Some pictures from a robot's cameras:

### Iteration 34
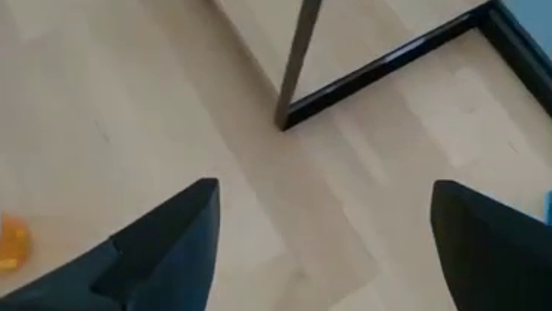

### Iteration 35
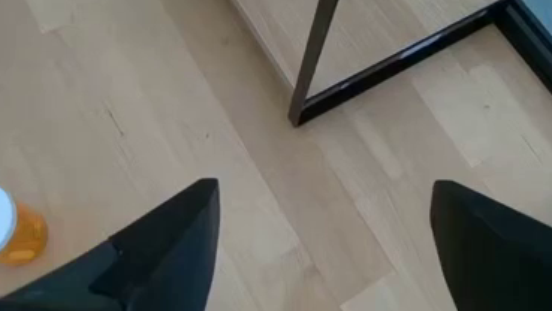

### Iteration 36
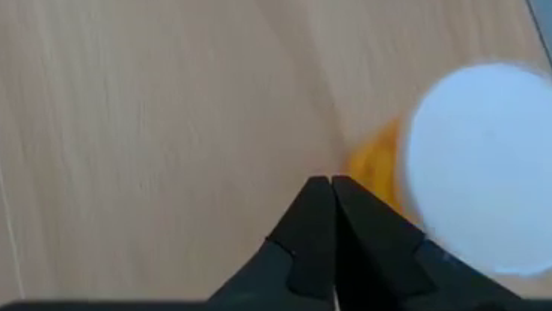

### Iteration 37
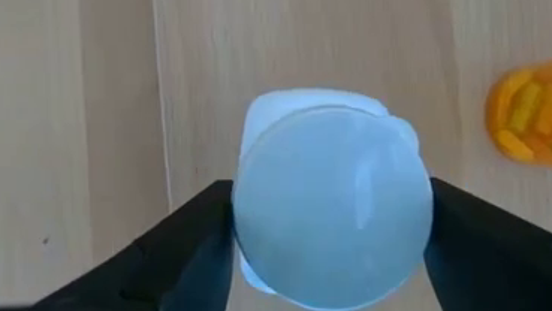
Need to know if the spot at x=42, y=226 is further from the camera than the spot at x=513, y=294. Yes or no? yes
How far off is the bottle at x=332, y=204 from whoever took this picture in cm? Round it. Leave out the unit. 9
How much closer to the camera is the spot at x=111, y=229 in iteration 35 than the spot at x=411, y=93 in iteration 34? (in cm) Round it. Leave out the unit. 5
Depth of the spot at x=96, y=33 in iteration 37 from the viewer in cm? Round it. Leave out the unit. 21
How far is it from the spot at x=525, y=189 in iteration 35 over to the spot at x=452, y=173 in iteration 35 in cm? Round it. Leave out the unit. 6
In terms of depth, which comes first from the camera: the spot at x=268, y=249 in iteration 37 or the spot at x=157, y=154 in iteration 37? spot at x=268, y=249 in iteration 37
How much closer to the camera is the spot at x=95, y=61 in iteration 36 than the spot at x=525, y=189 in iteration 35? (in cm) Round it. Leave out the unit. 21
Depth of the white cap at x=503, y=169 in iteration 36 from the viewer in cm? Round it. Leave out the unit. 11
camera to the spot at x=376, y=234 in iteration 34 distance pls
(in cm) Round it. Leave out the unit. 35
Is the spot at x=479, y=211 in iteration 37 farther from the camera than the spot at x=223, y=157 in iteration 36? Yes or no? no
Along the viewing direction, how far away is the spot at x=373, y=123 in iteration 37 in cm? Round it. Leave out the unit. 9
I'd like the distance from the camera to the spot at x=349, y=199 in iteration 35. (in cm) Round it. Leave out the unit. 36
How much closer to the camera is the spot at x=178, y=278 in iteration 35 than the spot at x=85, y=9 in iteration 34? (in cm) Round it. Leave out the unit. 31
